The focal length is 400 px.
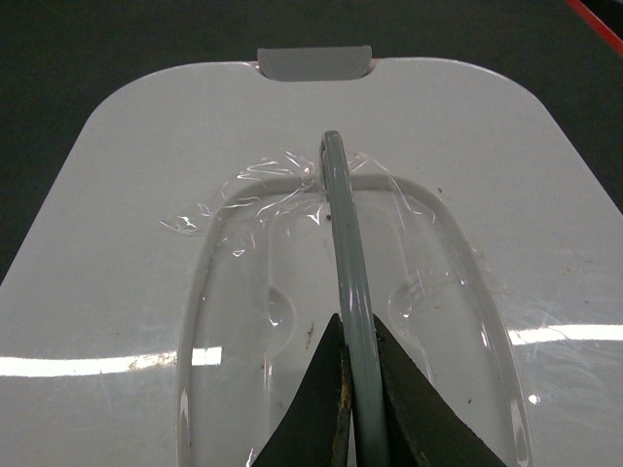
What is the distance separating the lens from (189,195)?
0.155m

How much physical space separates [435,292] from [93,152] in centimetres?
15.7

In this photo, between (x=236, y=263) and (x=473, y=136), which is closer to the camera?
(x=236, y=263)

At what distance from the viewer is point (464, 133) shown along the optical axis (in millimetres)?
180

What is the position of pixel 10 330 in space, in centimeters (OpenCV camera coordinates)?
(-9.8, 2.8, 12.3)

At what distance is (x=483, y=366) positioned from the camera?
0.387ft

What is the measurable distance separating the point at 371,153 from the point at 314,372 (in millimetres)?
119

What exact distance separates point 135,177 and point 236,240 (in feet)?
0.181

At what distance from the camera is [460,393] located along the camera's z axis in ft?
0.375

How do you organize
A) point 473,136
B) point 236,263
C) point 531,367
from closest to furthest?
point 531,367 → point 236,263 → point 473,136

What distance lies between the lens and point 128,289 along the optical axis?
0.128 meters

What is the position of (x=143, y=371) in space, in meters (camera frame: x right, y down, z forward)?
(-0.051, 0.037, 0.113)

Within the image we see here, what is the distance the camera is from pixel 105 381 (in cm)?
10.9

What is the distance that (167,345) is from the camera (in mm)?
119

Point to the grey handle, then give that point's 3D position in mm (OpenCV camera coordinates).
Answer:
(341,233), at (5, -2, 91)

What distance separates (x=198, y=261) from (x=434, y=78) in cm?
15.3

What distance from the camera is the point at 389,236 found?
0.147m

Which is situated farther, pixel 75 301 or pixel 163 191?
pixel 163 191
